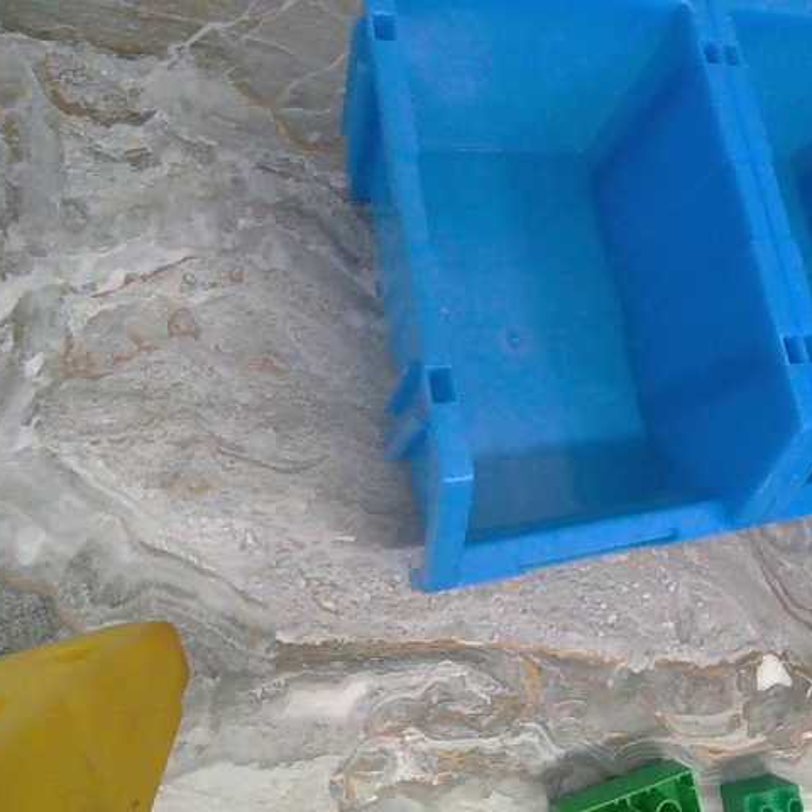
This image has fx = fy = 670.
If the end effector travels 30 centimeters straight along where it's pointed, does it stop short of the blue tray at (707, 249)? no
How far do I shift left or right to line up with the blue tray in cm? No need to be exact. Reply in plain English. The TCP must translate sideways to align with the blue tray, by 9 centimeters right.
